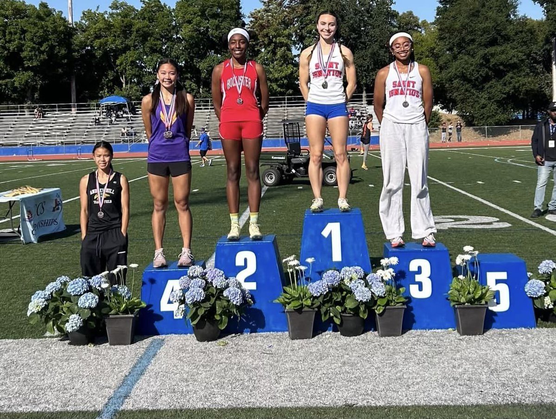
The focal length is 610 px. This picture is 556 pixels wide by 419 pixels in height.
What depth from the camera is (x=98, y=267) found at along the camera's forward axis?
5312 mm

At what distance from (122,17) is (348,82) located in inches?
2364

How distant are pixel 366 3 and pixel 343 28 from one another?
3.94 meters

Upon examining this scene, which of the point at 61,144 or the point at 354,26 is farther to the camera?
the point at 354,26

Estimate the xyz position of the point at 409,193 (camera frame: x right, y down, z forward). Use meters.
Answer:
(2.87, -0.35, 13.35)

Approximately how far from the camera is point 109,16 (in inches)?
2442

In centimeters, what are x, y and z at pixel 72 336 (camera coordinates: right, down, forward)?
(-148, 91, 442)

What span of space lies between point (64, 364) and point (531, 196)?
10736 millimetres

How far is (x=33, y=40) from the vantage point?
188 feet

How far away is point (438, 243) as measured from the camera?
4.95 meters

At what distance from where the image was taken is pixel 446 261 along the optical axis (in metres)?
4.65

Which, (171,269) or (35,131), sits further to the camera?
(35,131)

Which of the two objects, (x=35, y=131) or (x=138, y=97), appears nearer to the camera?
(x=35, y=131)

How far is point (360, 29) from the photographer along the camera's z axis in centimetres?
5903

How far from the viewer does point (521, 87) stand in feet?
170

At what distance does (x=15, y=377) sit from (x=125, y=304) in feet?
3.02

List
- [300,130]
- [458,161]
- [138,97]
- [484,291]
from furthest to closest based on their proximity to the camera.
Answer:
[138,97] > [300,130] > [458,161] > [484,291]

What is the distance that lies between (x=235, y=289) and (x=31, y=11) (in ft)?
204

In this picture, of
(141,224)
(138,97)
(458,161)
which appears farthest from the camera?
(138,97)

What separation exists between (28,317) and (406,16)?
80665 mm

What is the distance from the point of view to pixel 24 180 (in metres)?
20.6

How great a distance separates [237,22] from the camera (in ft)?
201

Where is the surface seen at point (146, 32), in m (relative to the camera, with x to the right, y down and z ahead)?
(-12.84, -17.30, 59.91)
